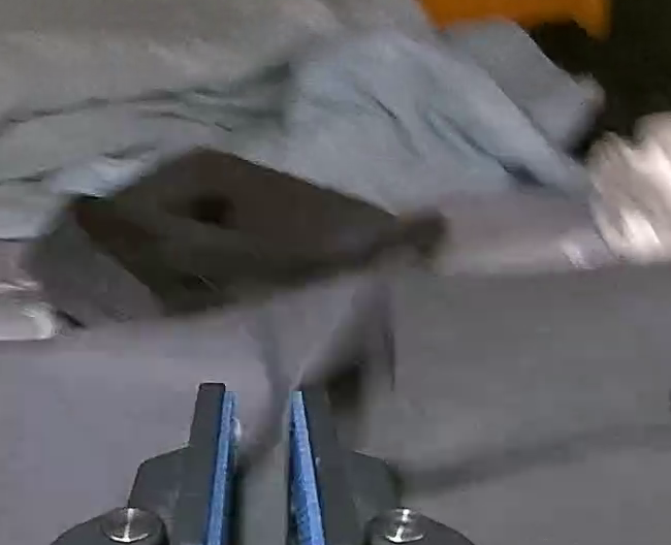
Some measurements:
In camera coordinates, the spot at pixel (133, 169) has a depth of twenty-three inches.
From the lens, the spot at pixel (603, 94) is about thirty inches away.
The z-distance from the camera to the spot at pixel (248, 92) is thirty-one inches.
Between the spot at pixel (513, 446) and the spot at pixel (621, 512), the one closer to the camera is the spot at pixel (621, 512).
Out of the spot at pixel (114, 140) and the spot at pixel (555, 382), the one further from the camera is the spot at pixel (114, 140).
